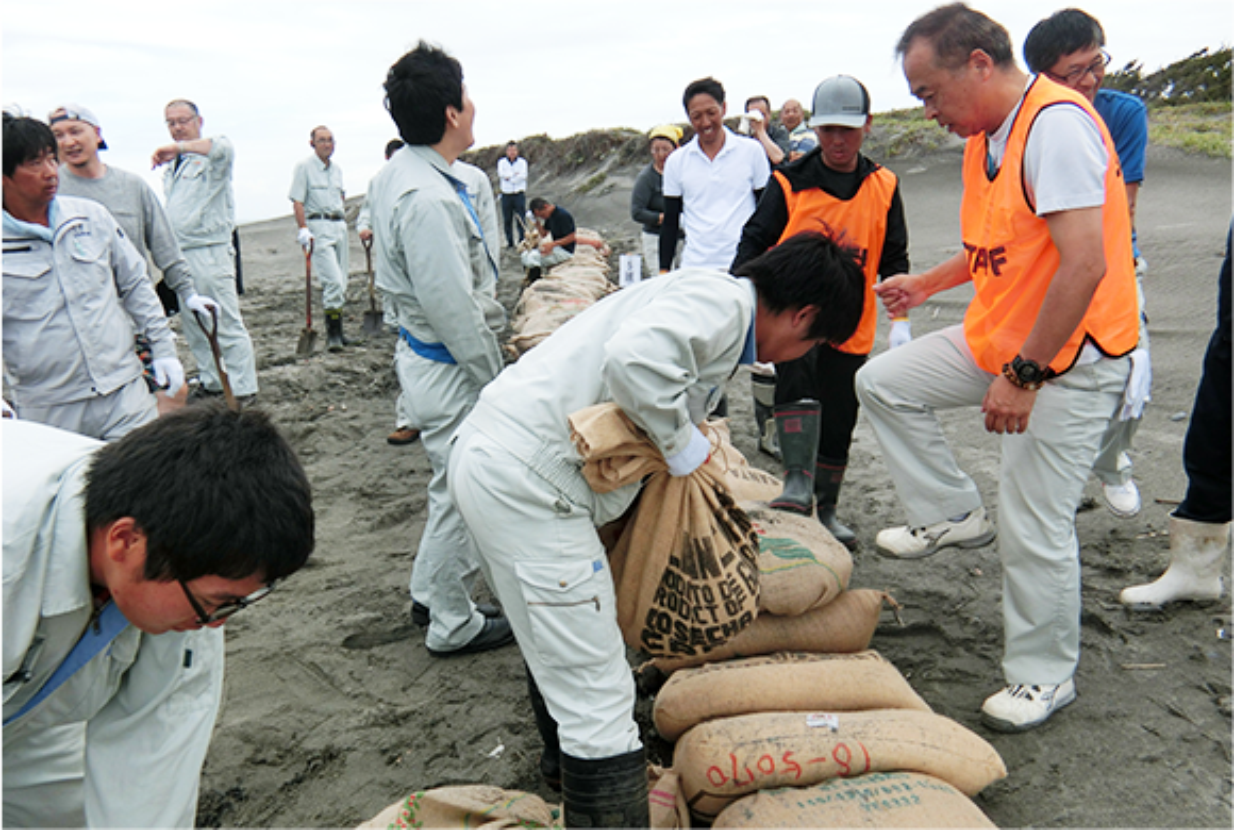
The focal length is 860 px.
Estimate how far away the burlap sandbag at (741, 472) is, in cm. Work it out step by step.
Endpoints: (706, 422), (773, 499)
True span ≈ 34.9 cm
Span in the image = √((773 - 706)² + (499 - 422)²) = 102 px
Distance = focal length · true span / span in the image = 860 · 34.9 / 102 = 294.3 cm
